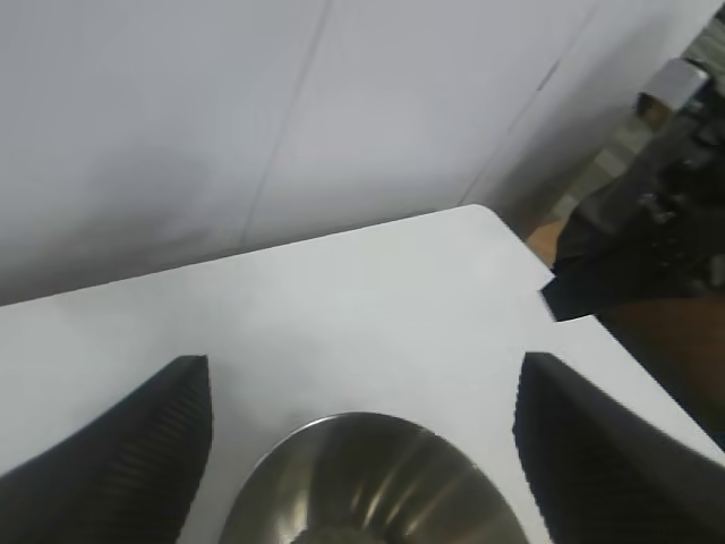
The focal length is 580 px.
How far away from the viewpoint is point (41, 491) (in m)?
0.072

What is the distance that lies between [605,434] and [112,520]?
70 millimetres

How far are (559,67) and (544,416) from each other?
783 mm

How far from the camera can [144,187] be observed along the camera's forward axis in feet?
1.799

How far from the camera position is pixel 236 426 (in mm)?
482

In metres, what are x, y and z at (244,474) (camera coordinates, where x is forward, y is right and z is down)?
(0.456, -0.097, 0.168)

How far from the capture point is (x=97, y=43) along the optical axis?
42.6 centimetres

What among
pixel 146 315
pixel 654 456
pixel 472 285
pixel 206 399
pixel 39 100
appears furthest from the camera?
pixel 472 285

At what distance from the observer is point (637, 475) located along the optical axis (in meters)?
0.076

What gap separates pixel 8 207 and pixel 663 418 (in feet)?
2.342

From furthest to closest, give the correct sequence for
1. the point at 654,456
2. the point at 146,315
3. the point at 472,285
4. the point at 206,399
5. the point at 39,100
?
the point at 472,285 > the point at 146,315 > the point at 39,100 > the point at 206,399 > the point at 654,456

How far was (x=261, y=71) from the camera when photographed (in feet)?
1.719

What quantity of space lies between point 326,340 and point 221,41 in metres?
0.291

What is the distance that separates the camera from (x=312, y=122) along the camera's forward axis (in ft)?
1.995

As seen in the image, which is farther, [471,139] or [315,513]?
[471,139]

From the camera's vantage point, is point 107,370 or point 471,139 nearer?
point 107,370

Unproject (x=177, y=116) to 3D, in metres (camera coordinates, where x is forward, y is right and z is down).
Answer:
(0.509, -0.167, -0.122)

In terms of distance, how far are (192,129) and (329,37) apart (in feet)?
0.494

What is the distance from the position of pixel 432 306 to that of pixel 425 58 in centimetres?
27.7

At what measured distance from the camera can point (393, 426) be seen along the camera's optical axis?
450 millimetres

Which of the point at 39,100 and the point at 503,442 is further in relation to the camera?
the point at 503,442

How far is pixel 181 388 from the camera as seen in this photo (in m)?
0.104

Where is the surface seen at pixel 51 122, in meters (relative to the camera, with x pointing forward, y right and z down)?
(0.451, -0.243, -0.102)
